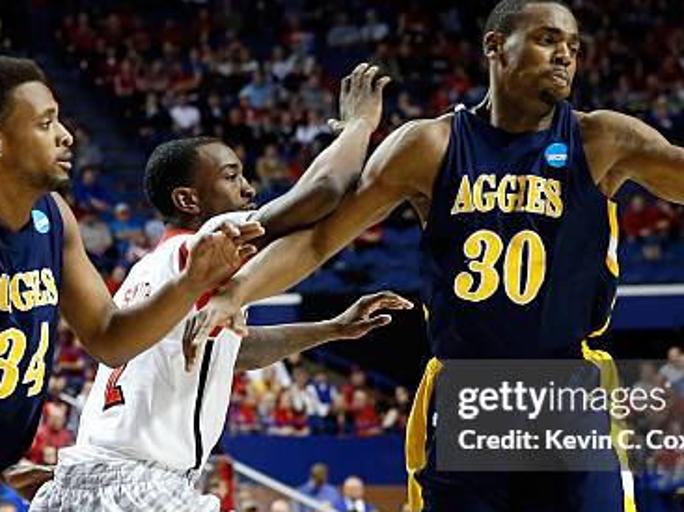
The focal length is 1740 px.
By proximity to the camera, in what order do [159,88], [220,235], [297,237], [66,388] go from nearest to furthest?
1. [220,235]
2. [297,237]
3. [66,388]
4. [159,88]

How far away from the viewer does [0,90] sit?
4426mm

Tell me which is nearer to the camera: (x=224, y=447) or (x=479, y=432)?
(x=479, y=432)

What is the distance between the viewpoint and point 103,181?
19600mm

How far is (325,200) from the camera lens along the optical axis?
16.4 ft

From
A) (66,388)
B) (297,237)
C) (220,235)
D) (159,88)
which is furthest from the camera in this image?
(159,88)

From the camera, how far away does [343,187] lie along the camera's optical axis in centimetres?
502

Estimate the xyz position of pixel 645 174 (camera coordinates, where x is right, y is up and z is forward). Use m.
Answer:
(0.88, 0.24, 5.06)

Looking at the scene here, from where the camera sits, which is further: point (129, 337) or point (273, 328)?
point (273, 328)

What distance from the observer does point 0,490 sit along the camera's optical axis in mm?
11976

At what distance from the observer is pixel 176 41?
72.3 feet

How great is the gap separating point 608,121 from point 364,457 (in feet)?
34.2

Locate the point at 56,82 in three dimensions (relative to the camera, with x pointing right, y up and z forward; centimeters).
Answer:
(-352, 214, 2151)

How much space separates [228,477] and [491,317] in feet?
26.7

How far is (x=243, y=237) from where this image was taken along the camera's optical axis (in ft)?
13.8

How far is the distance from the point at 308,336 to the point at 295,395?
9.97 metres

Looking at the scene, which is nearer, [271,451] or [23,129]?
[23,129]

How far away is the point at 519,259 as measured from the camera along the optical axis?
16.0 feet

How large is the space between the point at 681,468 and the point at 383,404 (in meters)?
4.05

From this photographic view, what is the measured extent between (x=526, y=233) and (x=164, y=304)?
1.12 meters

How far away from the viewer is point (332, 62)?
21924 mm

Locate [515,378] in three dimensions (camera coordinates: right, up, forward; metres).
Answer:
(0.50, -0.35, 4.99)

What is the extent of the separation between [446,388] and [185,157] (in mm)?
1052
